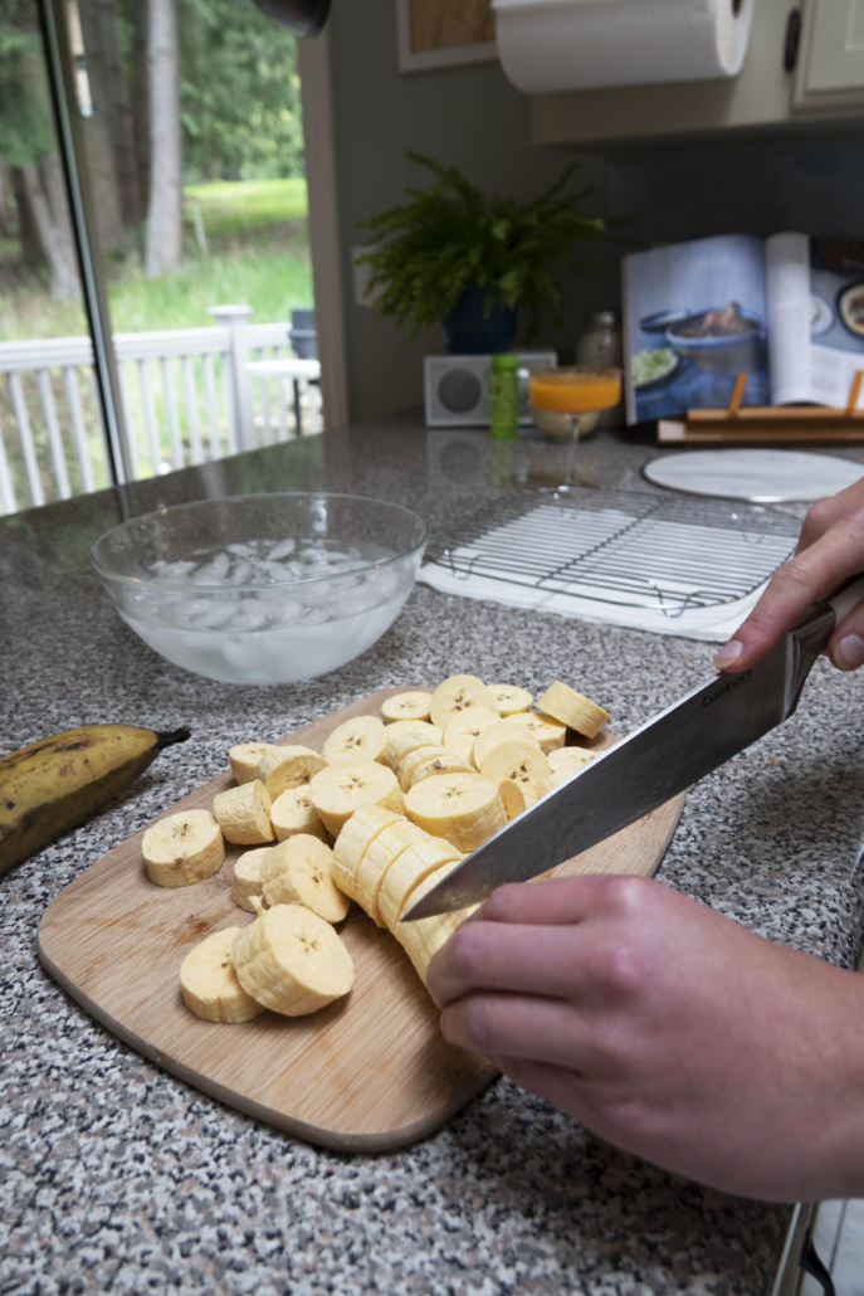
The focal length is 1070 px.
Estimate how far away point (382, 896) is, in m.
0.583
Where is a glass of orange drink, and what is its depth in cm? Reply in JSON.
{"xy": [574, 396], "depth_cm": 143.8}
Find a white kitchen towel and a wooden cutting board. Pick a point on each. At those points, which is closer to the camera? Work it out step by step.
White kitchen towel: pixel (619, 564), depth: about 107.4 cm
Wooden cutting board: pixel (276, 1056), depth: about 54.2 cm
Depths: 54.2 < 107.4
Closer to the camera: wooden cutting board
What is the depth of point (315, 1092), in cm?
52.5
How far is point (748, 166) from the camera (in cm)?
170.6
